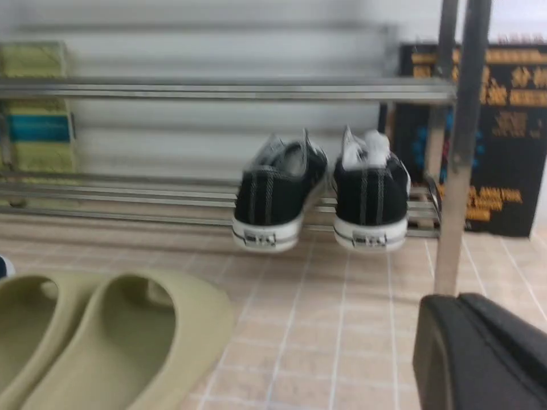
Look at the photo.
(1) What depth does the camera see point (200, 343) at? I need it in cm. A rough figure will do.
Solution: 41 centimetres
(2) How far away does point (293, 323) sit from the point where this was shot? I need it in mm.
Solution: 498 millimetres
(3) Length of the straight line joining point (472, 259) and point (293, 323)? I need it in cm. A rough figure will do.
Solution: 26 centimetres
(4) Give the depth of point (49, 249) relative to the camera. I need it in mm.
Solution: 690 millimetres
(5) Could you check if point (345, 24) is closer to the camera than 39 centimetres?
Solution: No
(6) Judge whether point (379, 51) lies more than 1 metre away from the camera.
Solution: No
